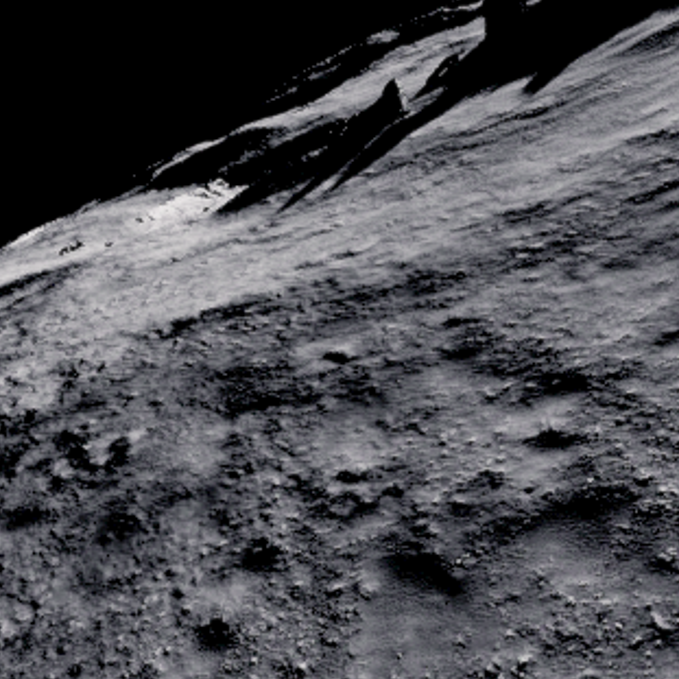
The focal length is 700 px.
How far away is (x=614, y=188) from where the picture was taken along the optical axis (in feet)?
43.5

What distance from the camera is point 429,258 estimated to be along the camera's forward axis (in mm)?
14899

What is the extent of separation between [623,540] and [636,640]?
36.5 inches

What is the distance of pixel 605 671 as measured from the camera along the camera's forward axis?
5000mm

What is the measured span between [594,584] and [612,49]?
97.5 ft

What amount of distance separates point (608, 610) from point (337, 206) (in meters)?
22.7

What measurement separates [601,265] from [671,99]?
9.71m

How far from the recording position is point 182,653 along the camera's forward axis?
776 centimetres

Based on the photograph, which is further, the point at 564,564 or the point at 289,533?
the point at 289,533

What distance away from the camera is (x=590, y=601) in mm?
5518

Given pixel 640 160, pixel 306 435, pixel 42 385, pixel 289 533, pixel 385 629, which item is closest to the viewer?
pixel 385 629

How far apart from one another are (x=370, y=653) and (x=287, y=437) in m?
4.68

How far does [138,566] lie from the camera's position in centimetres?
972

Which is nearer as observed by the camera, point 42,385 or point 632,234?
point 632,234

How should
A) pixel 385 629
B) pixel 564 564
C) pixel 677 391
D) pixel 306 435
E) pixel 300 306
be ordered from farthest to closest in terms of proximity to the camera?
1. pixel 300 306
2. pixel 306 435
3. pixel 677 391
4. pixel 385 629
5. pixel 564 564

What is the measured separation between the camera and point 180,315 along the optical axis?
20503 millimetres

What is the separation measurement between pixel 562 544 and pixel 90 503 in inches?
335

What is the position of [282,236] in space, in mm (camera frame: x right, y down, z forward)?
(-1998, -3836, 25667)

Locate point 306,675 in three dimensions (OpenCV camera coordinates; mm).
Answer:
(-264, 3014, 6602)

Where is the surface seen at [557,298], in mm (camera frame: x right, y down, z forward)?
(3290, -640, 10197)

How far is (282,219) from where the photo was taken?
1171 inches

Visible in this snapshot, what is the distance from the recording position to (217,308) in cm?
1937
